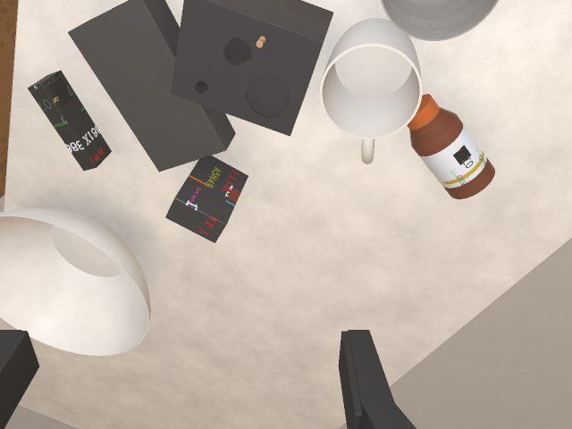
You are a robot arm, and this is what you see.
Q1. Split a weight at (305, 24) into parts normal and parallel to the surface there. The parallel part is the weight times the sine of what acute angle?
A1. roughly 90°

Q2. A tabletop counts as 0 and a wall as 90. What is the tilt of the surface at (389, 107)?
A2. roughly 87°

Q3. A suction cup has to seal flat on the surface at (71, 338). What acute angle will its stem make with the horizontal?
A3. roughly 25°

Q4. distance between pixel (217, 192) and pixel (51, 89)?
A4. roughly 18.5 cm

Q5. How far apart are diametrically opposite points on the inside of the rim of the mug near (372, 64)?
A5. roughly 7.0 cm

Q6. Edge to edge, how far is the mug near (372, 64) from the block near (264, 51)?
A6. roughly 0.8 cm

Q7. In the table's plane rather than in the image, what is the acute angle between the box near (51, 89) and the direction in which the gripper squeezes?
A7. roughly 69°

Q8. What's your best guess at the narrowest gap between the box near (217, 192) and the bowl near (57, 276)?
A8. roughly 9.2 cm

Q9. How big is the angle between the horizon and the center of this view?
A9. roughly 51°

